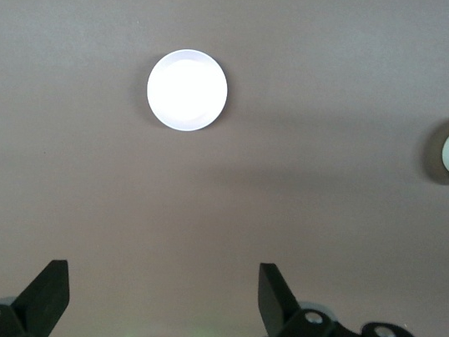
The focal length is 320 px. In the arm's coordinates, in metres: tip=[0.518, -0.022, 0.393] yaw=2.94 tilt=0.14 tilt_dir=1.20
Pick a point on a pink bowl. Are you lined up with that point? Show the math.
Pink bowl: at (187, 90)
Spot straight below the gripper: (183, 144)
Offset right in the picture ≈ 0.008 m
Offset up in the picture ≈ 0.089 m
Picture right, in the arm's axes = (cos(yaw), sin(yaw)) = (cos(2.94), sin(2.94)) = (-0.980, 0.200)
Picture up, in the arm's axes = (-sin(yaw), cos(yaw)) = (-0.200, -0.980)
Move = offset right × picture right + offset up × picture up = 0.008 × (-0.980, 0.200) + 0.089 × (-0.200, -0.980) = (-0.026, -0.086) m
Target = tip + move = (0.518, -0.022) + (-0.026, -0.086) = (0.492, -0.108) m
Distance to move = √((-0.026)² + (-0.086)²) = 0.090 m
Lined up (within 0.02 m)? 0.090 ≥ 0.02, so no
